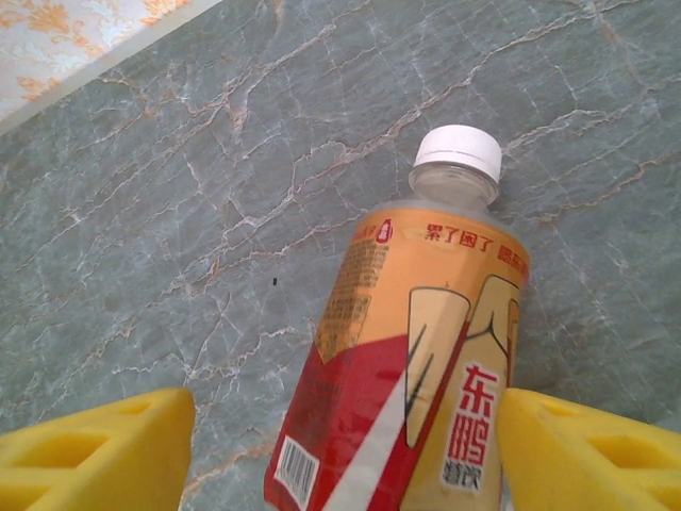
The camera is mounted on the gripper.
Input: hey which is further back, the point at (332,221) or the point at (212,217)
(A) the point at (212,217)
(B) the point at (332,221)
Output: (A)
Input: Find the distance between the point at (403,367) and the camera.
(A) 10.1 cm
(B) 17.1 cm
Output: (A)
Input: the depth at the point at (621,303)?
(A) 23.4 cm
(B) 40.8 cm
(C) 71.0 cm
(D) 13.5 cm
Output: (D)
Input: What distance separates the point at (581,203) from the camera?
(A) 14.5 cm
(B) 8.1 cm
(C) 4.5 cm
Output: (A)
Input: camera to the point at (398,142) distance pls
(A) 18.0 cm
(B) 31.3 cm
(C) 10.4 cm
Output: (A)
